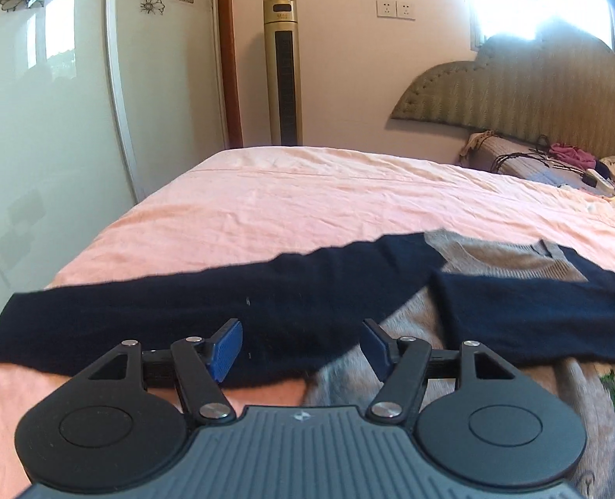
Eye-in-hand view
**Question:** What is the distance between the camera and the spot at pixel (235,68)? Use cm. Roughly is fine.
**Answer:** 112 cm.

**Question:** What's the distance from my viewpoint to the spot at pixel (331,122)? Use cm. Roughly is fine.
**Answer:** 119 cm.

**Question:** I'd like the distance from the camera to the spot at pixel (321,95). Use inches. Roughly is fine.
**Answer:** 44 in.

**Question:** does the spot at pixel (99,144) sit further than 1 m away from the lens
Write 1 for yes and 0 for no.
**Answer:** 0

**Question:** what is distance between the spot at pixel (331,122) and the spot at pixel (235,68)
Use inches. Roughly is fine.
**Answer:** 20 in.

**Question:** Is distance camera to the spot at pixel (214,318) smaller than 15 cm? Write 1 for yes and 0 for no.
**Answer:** 0

